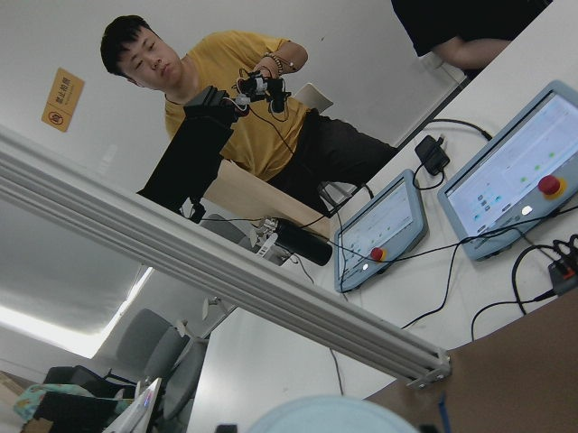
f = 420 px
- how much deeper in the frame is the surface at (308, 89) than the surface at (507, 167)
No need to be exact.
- 1.0 metres
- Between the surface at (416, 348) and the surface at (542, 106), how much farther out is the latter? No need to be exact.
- 0.2 metres
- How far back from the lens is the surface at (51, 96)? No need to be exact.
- 2.5 metres
